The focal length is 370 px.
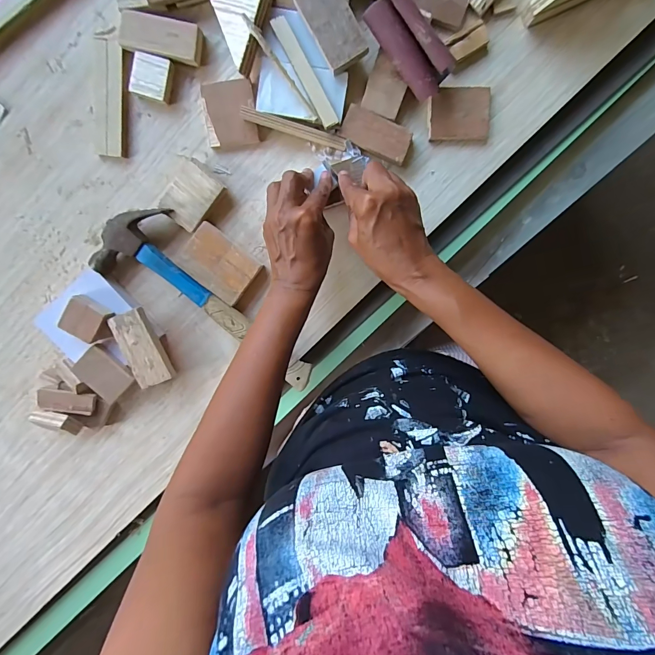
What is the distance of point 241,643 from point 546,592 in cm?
12.4

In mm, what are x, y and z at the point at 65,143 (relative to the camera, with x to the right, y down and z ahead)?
(-298, -211, 415)

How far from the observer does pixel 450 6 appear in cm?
35.9

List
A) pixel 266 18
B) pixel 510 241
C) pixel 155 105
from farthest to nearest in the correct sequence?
pixel 510 241
pixel 155 105
pixel 266 18

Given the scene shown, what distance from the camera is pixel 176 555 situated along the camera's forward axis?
0.801ft

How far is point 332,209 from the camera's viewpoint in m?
0.418

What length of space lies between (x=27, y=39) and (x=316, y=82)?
1.057 feet

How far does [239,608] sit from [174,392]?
344mm

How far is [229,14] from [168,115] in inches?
4.78

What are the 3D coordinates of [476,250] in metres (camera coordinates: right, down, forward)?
(0.190, -0.099, 0.464)

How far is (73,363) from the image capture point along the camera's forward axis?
0.444m

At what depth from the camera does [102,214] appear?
42.9cm

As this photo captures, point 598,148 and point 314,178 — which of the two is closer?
point 314,178

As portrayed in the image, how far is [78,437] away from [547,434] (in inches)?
21.09

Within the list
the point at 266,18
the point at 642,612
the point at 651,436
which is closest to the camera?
the point at 642,612

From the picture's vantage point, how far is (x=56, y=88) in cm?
40.1

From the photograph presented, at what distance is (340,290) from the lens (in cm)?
44.6

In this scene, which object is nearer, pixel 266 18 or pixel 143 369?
pixel 266 18

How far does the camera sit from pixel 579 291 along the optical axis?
45.80 inches

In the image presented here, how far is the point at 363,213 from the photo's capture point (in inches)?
11.95

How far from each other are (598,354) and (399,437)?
127.1 cm

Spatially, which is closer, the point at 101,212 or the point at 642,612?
the point at 642,612

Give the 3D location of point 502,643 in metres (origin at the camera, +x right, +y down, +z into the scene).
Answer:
(0.063, 0.113, 0.138)
